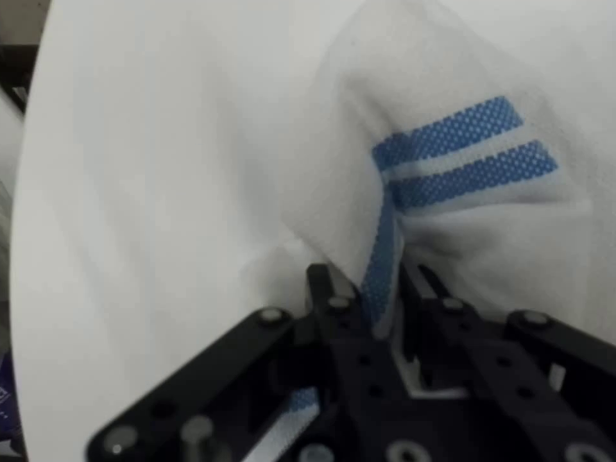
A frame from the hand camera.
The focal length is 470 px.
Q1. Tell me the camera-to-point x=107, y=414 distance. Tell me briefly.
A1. 261 mm, roughly.

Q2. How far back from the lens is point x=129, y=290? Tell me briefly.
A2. Roughly 230 mm.

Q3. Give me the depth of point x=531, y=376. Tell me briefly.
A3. It's 97 mm away.

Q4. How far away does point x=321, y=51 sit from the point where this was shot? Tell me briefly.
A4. Approximately 169 mm.

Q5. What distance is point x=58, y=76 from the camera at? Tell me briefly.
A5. Looks like 212 mm.

